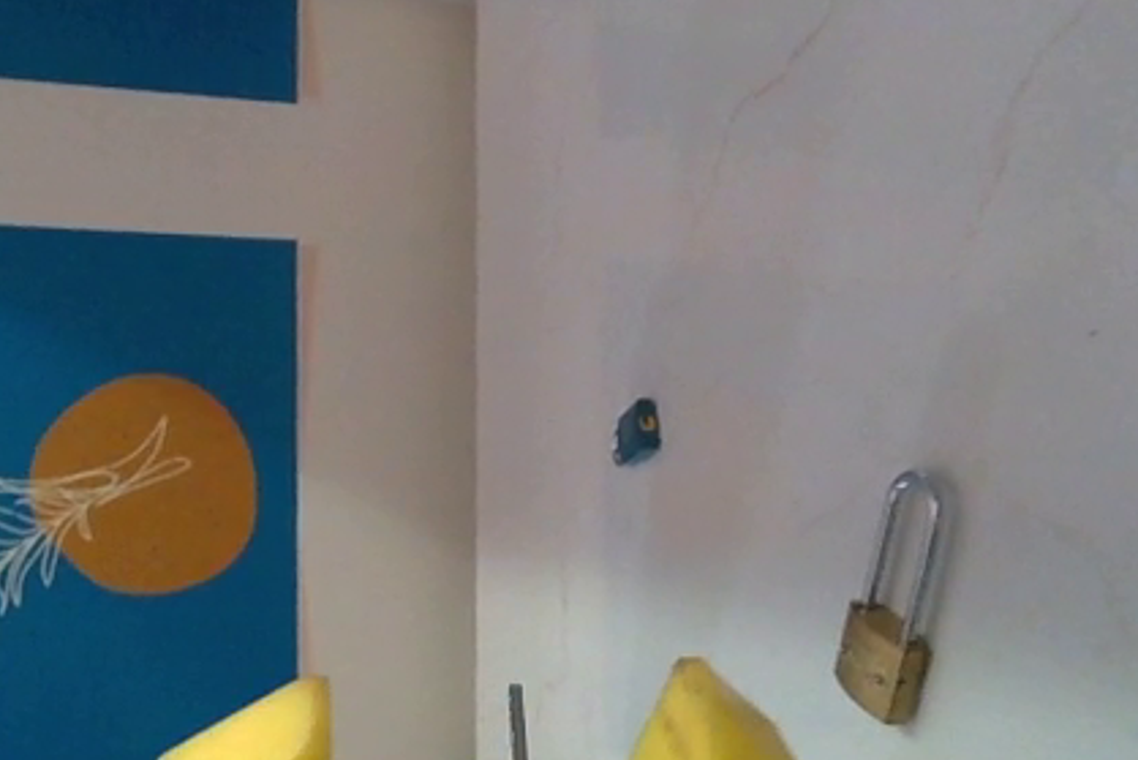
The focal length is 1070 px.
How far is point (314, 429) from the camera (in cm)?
82.3
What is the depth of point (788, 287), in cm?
38.2
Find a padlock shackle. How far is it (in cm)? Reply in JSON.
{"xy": [913, 483], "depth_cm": 31.4}
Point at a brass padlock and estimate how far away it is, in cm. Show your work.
Location: (883, 646)
Opposite edges: (872, 714), (923, 474)
Span in the image = √((923 - 872)² + (714 - 474)²) = 245 px
True span ≈ 7.2 cm
Distance from the camera = focal length · true span / span in the image = 1070 · 7.2 / 245 = 31.4 cm
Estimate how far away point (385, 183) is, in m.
0.848
